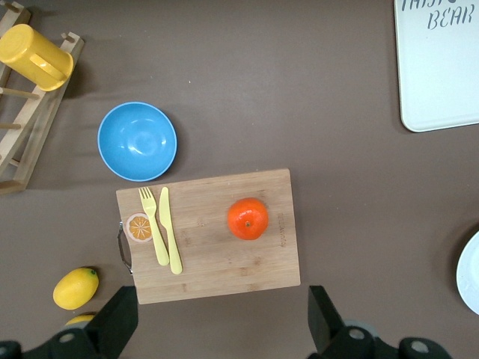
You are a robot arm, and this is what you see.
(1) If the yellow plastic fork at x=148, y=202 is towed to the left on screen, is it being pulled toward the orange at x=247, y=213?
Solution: No
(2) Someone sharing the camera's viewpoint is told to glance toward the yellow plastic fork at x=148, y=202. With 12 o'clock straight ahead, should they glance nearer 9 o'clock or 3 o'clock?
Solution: 9 o'clock
